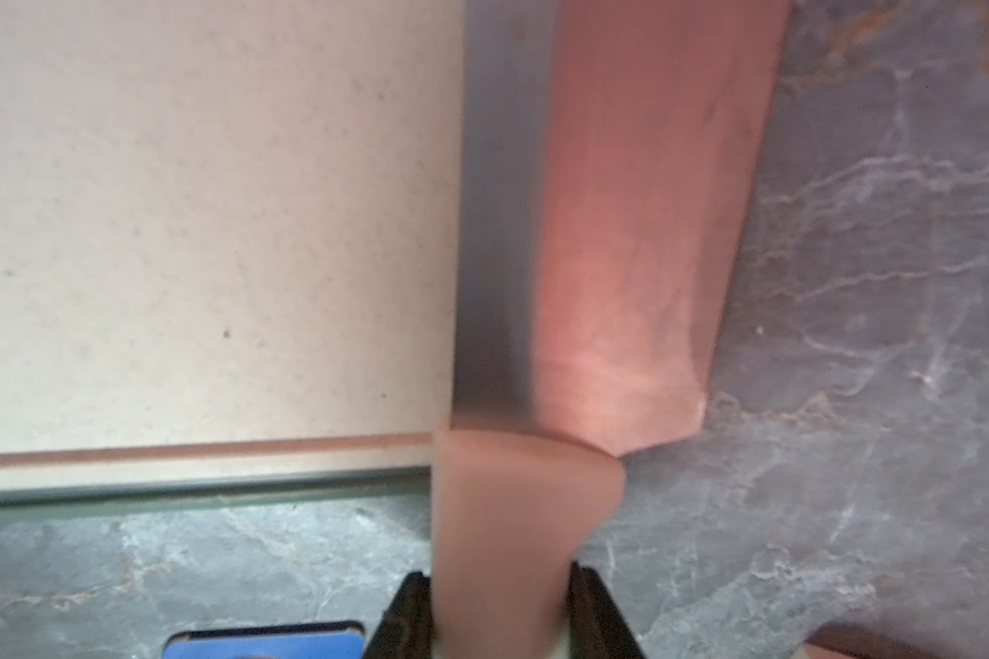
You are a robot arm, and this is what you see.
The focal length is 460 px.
Prompt: Which way is the matte beige cutting board at <153, 124> from the fingertips, left or right, and how far in mm? No need to be exact. Number only. Count left as positive.
Response: 49

Prompt: From this vantage point, how far off is the matte beige cutting board at <153, 124> in mm? No need to be exact. Number only.
Response: 65

